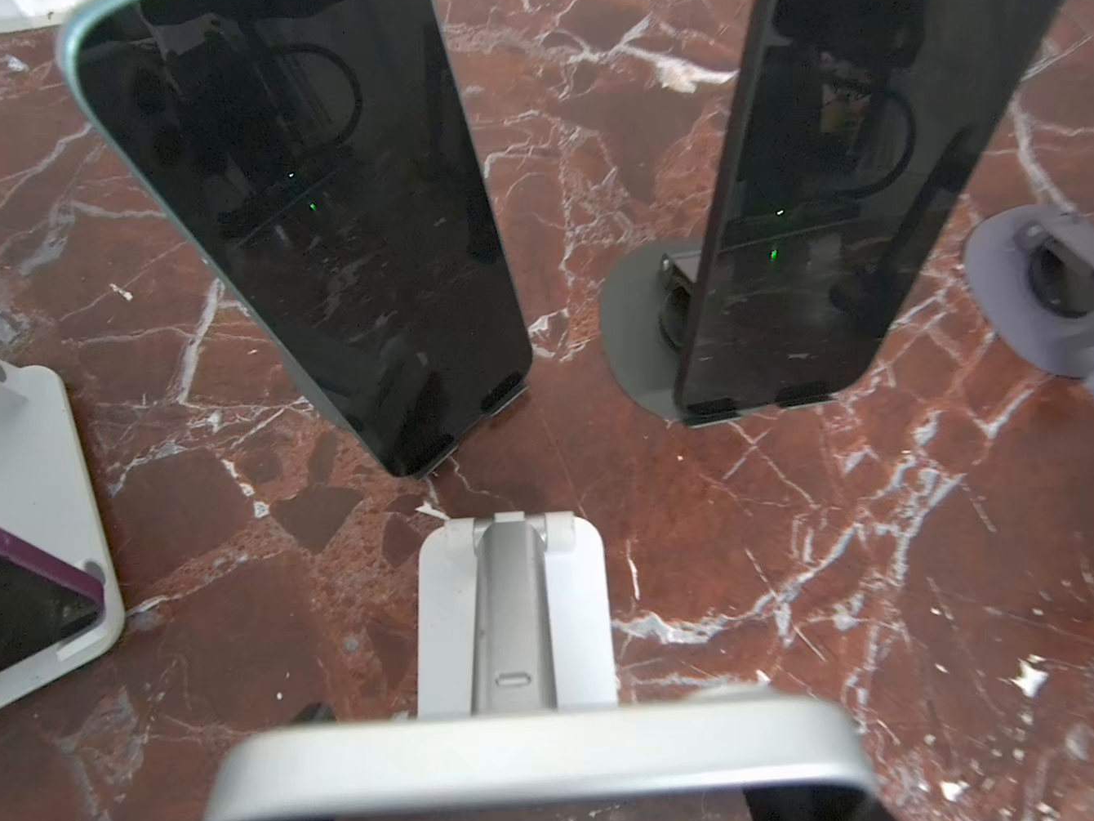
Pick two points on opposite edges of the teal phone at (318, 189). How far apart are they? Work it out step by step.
Actual span ≈ 6.9 cm
Endpoints: (216, 269), (454, 83)
Span in the image = sqrt((454 - 216)^2 + (269 - 83)^2) = 302 px
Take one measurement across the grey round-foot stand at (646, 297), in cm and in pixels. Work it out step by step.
Actual span ≈ 7.2 cm
Endpoints: (636, 401), (652, 242)
Span in the image = sqrt((652 - 636)^2 + (401 - 242)^2) = 160 px
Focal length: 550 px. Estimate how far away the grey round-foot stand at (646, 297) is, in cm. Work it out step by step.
Distance from the camera = focal length * actual span / span in the image = 550 * 7.2 / 160 = 24.8 cm
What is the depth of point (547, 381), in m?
0.229
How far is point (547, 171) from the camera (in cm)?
26.3
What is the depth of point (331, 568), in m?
0.201
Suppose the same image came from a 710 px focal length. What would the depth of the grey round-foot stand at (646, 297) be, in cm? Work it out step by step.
Distance from the camera = focal length * actual span / span in the image = 710 * 7.2 / 160 = 31.9 cm
